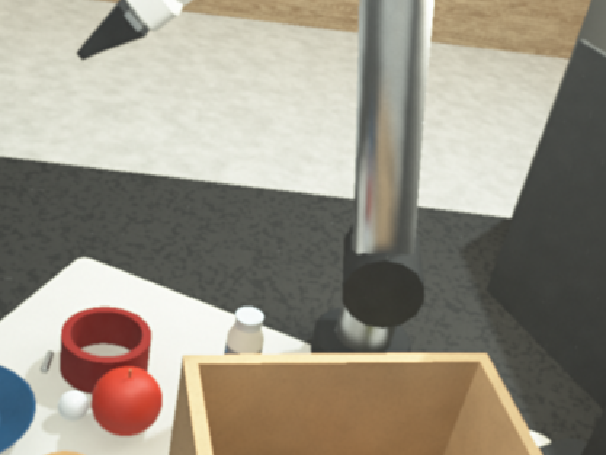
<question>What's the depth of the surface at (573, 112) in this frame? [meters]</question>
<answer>0.9</answer>
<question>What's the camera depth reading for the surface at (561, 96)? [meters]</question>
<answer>0.9</answer>
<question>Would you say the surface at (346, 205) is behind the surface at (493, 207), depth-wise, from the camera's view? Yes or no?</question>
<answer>No</answer>
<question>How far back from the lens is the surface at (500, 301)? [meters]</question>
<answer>1.0</answer>
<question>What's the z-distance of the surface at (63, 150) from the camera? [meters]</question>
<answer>2.7</answer>
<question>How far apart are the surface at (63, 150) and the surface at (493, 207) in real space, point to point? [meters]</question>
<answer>1.4</answer>
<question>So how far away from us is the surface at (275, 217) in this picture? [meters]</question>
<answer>1.3</answer>
